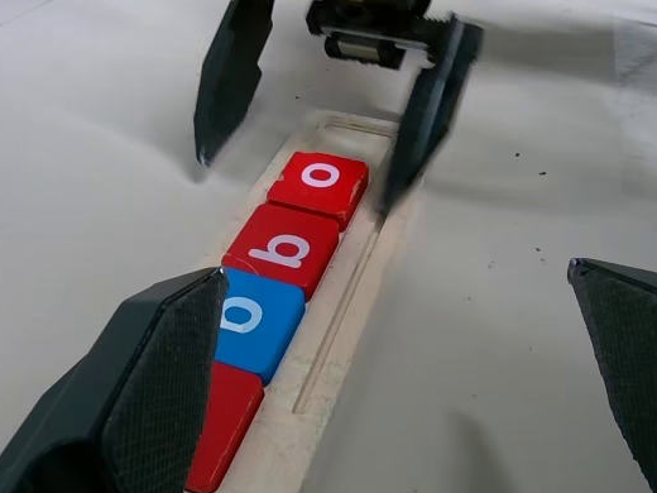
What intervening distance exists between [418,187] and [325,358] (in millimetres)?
87

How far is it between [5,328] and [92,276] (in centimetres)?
3.1

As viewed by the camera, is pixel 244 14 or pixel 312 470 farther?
pixel 244 14

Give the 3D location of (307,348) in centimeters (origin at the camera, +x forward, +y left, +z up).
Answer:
(15.1, 0.6, -3.1)

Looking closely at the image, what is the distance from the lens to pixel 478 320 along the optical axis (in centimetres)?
15.8

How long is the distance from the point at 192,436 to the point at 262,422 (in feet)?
0.18

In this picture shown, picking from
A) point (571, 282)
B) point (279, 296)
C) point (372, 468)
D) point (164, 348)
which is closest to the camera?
point (164, 348)

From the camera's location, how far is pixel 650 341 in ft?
0.24

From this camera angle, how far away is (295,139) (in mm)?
224

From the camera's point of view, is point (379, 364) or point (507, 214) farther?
point (507, 214)

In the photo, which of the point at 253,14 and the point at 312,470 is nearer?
the point at 312,470

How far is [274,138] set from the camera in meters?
0.23

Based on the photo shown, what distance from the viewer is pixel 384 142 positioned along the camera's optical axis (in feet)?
0.73

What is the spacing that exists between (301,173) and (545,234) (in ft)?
0.32

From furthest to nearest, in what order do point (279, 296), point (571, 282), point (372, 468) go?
point (279, 296)
point (372, 468)
point (571, 282)

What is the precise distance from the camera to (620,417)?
3.22 inches

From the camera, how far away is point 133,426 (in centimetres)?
6.4

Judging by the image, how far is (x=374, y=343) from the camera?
0.508 ft

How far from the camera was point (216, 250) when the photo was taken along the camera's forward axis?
183 millimetres

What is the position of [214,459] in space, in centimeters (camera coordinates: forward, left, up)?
(12.6, 2.9, -5.4)

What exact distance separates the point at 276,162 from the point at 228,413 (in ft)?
0.37

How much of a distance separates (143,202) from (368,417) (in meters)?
0.12

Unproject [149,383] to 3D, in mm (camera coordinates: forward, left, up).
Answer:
(68, 24, -19)
